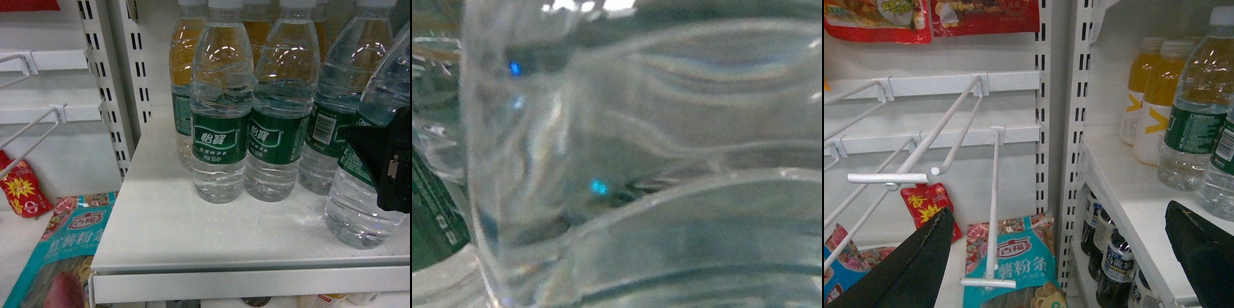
Question: With pixel (437, 64) as zero, what's the depth of pixel (455, 271)?
[1] 4.0 centimeters
[2] 1.1 centimeters
[3] 7.5 centimeters
[4] 2.1 centimeters
Answer: 3

Question: With pixel (414, 83) as zero, what's the depth of pixel (423, 232)?
[1] 10.7 centimeters
[2] 2.9 centimeters
[3] 5.5 centimeters
Answer: 3

Question: How far are pixel (414, 83) and pixel (455, 271) from each other?
[1] 5.8 centimeters
[2] 23.7 centimeters
[3] 9.3 centimeters
[4] 14.9 centimeters
Answer: 3

Question: Give me the direct distance from pixel (423, 232) to pixel (437, 64).
[1] 13.2 centimeters
[2] 8.1 centimeters
Answer: 2

